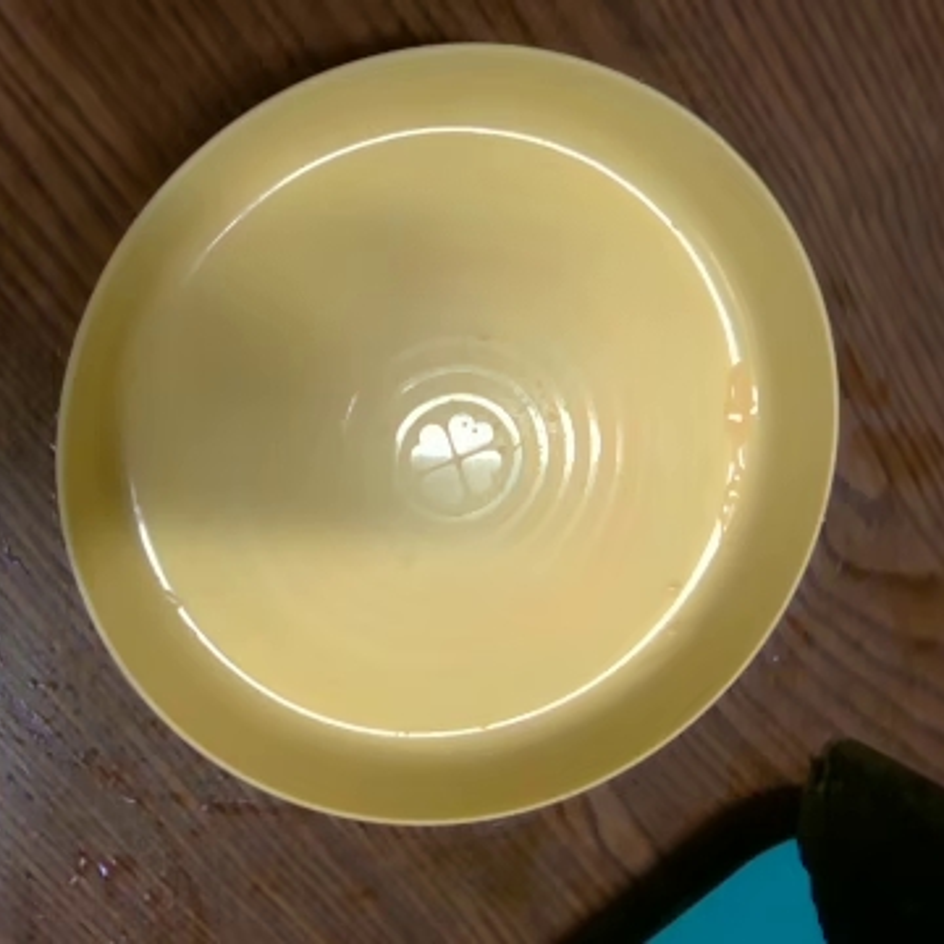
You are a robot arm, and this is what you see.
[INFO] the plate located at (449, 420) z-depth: 9 in
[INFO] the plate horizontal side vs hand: right
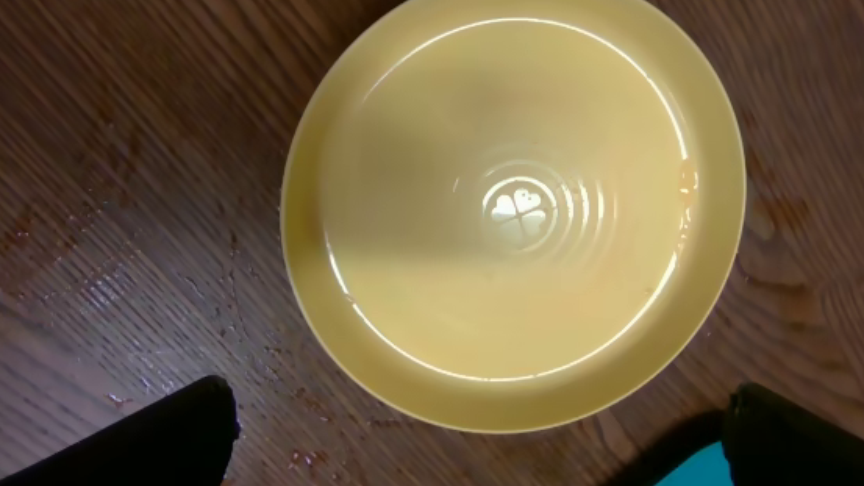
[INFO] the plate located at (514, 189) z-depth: 9 in
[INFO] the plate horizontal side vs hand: right
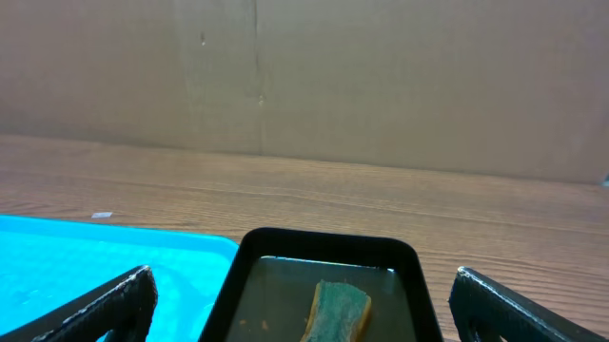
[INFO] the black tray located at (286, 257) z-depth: 14 in
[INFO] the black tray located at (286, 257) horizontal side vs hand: left
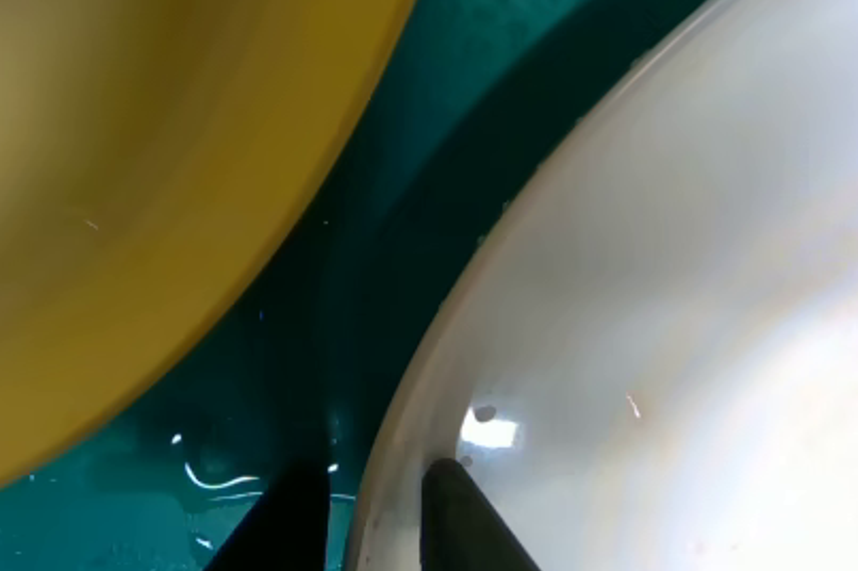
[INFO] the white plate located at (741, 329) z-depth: 4 in
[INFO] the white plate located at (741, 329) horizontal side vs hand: right
